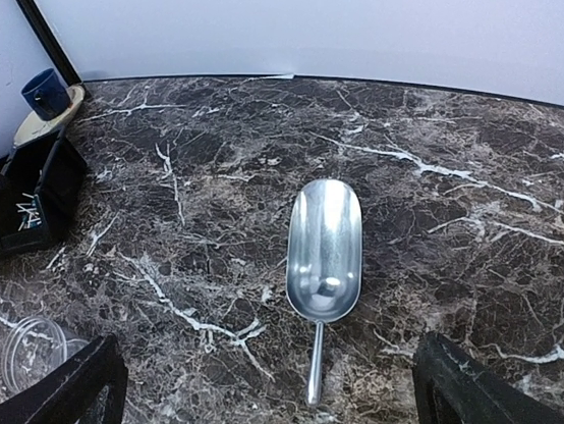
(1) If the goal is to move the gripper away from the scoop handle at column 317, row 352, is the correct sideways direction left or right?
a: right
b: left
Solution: b
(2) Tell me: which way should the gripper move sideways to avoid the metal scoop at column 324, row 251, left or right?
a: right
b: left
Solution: b
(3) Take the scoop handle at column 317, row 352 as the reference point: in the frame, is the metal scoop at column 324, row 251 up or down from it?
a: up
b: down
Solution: a
